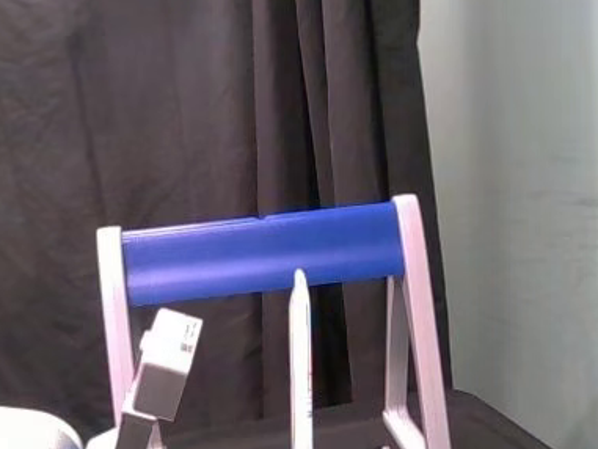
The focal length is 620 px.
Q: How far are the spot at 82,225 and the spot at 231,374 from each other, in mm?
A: My estimate is 429 mm.
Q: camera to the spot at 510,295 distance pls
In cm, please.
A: It's about 118.2 cm away.
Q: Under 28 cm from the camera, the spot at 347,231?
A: no
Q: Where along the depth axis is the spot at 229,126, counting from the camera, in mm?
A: I'd say 1153 mm.
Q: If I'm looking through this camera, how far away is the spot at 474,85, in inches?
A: Maybe 47.9 in.
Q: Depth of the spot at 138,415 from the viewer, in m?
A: It's roughly 0.303 m from the lens.
